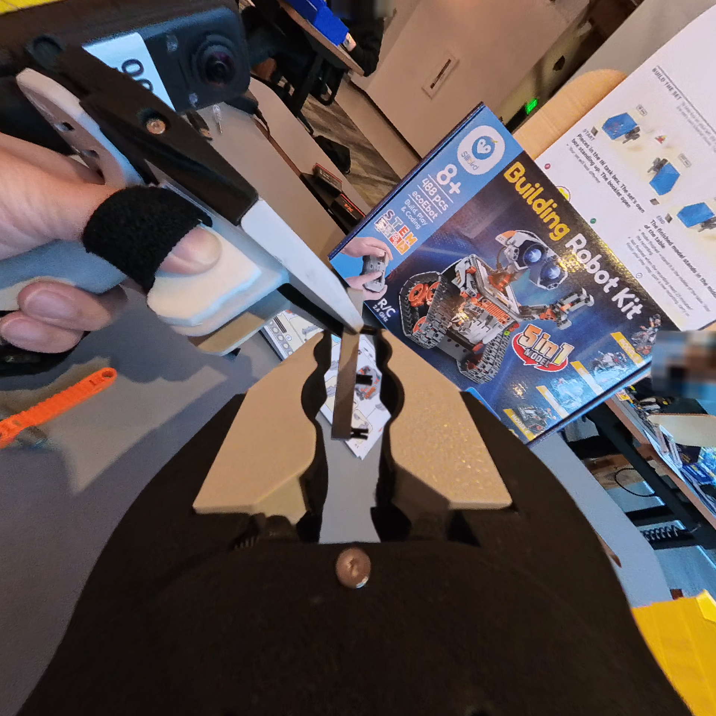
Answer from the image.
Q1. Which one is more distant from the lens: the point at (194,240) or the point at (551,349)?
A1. the point at (551,349)

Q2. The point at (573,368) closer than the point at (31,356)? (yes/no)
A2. no

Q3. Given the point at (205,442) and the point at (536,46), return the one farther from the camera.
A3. the point at (536,46)

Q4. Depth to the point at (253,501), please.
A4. 6.4cm

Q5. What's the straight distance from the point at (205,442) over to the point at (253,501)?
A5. 2.4cm

